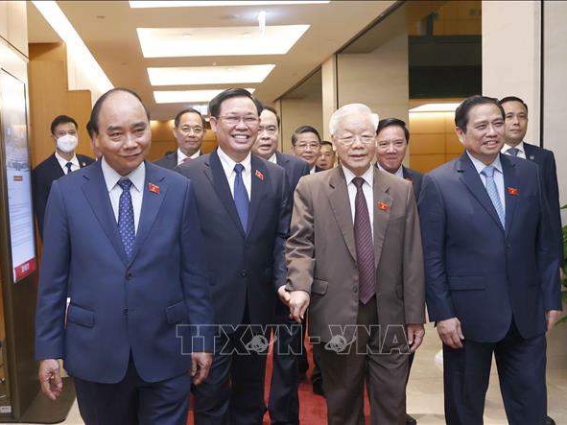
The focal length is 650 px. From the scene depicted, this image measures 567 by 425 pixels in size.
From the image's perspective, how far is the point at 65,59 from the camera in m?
9.86

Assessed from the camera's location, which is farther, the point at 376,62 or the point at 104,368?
the point at 376,62

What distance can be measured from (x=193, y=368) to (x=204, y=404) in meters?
0.54

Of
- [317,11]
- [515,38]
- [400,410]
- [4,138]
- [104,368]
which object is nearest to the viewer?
[104,368]

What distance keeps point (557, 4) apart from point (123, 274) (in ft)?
14.7

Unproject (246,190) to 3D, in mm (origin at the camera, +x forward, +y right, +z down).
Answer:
(3381, -194, -114)

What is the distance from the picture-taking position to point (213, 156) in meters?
3.40

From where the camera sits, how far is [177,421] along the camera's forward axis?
8.43 ft

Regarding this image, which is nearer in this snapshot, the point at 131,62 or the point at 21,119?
the point at 21,119

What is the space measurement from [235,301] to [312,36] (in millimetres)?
8843

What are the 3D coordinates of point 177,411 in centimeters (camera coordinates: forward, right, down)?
(258, -42, 79)

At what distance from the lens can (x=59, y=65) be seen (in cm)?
966

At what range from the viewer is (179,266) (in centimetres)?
266

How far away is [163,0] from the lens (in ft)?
29.3

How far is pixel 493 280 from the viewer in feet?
10.3

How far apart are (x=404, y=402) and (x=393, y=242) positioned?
75 cm

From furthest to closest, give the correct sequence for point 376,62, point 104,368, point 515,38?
point 376,62, point 515,38, point 104,368

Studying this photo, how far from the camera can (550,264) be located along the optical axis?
10.9 feet

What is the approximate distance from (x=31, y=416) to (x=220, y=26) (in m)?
7.72

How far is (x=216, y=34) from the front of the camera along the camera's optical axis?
12108 millimetres

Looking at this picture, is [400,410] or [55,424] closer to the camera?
[400,410]

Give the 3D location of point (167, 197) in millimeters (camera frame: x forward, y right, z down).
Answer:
(2602, -463, -61)

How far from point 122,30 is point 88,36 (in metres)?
0.77
